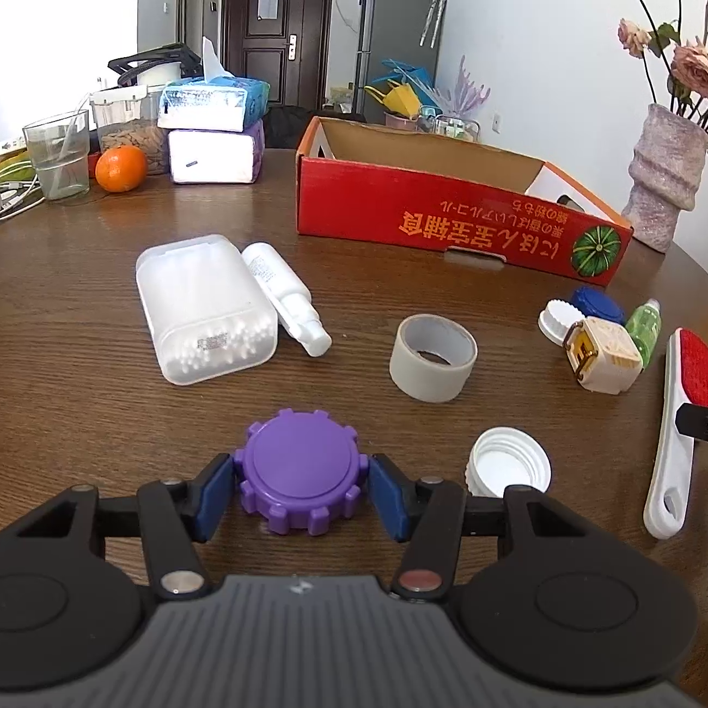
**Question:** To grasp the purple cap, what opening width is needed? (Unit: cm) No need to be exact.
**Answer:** Approximately 5 cm

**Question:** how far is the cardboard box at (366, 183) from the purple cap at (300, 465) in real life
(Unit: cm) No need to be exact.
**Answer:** Approximately 23 cm

